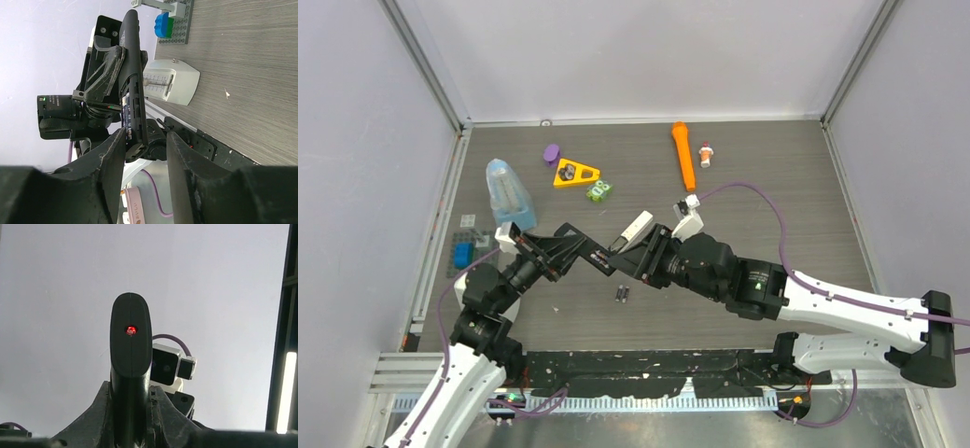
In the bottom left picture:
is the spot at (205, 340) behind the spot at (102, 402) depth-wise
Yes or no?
Yes

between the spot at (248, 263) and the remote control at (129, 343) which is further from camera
The spot at (248, 263)

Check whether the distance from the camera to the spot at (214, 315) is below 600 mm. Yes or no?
No

